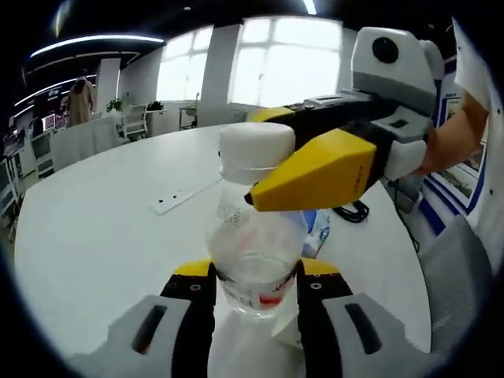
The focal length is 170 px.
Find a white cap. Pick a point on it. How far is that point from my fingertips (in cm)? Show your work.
Where the fingertips would meet: pixel (253, 251), depth: about 12.4 cm
White cap: pixel (253, 147), depth: about 6.0 cm
Forward = object depth - fingertip depth = 6.0 - 12.4 = -6.4 cm
Right of the fingertips: about 0.1 cm
Down from the fingertips: about -6.5 cm
Straight-line distance = sqrt(forward^2 + right^2 + down^2) = sqrt((-6.4)^2 + 0.1^2 + (-6.5)^2) = 9.1 cm
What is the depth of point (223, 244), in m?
0.084
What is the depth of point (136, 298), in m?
0.129
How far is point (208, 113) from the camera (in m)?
2.848
